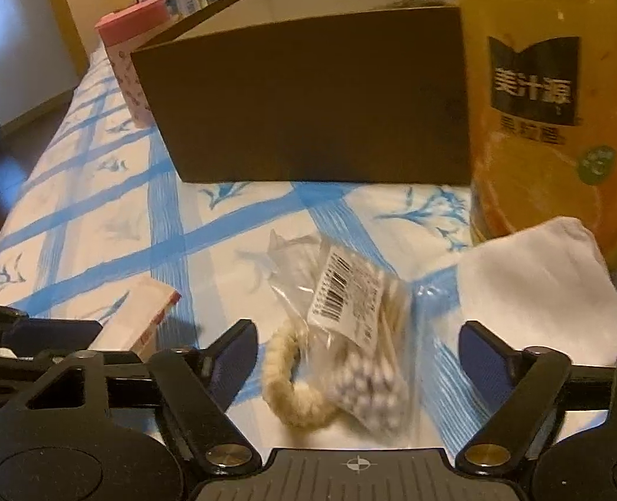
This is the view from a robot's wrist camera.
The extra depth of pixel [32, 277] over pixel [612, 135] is 18 cm.
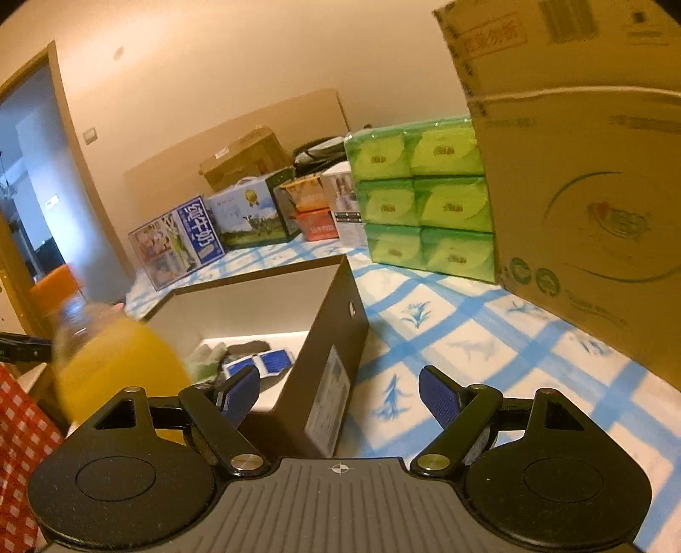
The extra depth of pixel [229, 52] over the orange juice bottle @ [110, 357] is 122 cm.
